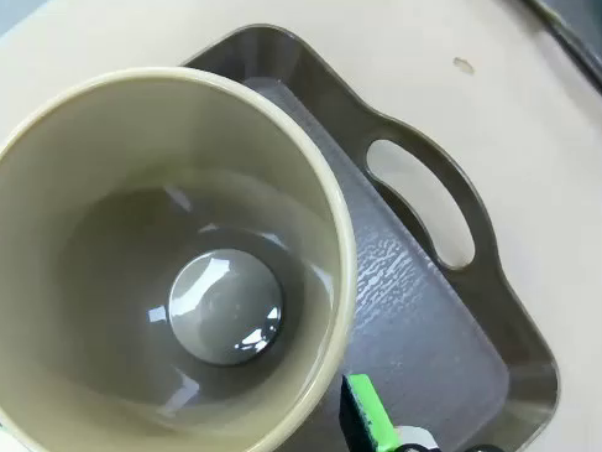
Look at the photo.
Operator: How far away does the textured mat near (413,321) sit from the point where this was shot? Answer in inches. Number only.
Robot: 9.4
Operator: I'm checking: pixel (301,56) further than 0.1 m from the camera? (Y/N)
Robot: Y
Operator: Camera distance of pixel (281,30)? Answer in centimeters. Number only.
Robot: 24.7
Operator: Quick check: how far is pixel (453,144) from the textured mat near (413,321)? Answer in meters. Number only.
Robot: 0.112
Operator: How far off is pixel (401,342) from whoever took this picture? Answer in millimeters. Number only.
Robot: 236
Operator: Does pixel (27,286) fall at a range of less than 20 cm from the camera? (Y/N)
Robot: Y
